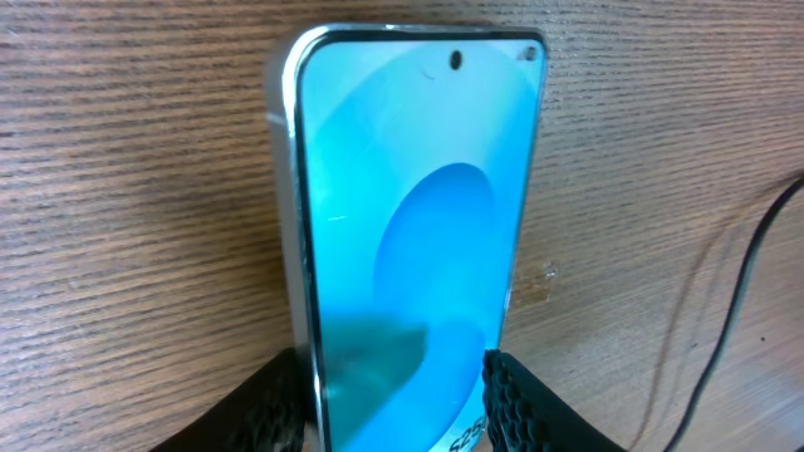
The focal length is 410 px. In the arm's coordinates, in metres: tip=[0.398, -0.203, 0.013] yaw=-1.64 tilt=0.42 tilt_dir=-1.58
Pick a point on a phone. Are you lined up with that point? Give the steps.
Phone: at (403, 101)
Where the gripper would land: (388, 353)
Error right in the image ≈ 0.004 m
Error up in the image ≈ 0.060 m
Image right, in the arm's axes = (cos(yaw), sin(yaw)) = (cos(-1.64), sin(-1.64)) = (-0.069, -0.998)
Image up, in the arm's axes = (-sin(yaw), cos(yaw)) = (0.998, -0.069)
Move = error right × image right + error up × image up = 0.004 × (-0.069, -0.998) + 0.060 × (0.998, -0.069) = (0.060, -0.008) m
Goal = tip + move = (0.398, -0.203) + (0.060, -0.008) = (0.458, -0.211) m
Length of the move = √(0.060² + (-0.008)²) = 0.061 m
Lined up (within 0.02 m)? 0.061 ≥ 0.02, so no
